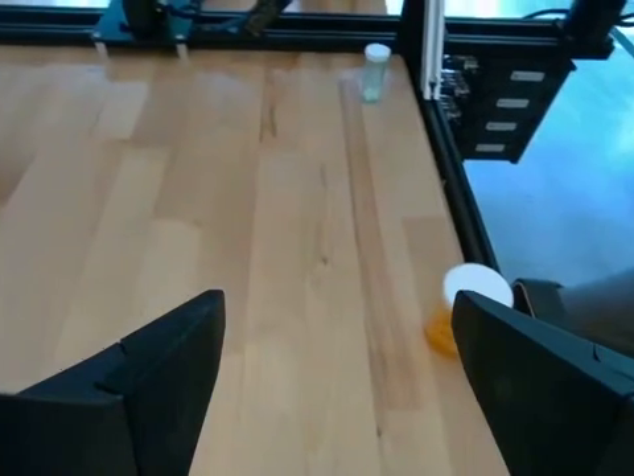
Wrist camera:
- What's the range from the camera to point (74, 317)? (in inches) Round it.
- 13 inches
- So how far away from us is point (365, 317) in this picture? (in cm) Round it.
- 35 centimetres
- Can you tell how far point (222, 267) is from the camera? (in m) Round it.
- 0.37 metres
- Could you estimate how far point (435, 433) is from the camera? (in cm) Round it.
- 29 centimetres
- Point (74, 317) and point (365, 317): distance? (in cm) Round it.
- 23 centimetres
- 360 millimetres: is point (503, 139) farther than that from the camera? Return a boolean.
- True
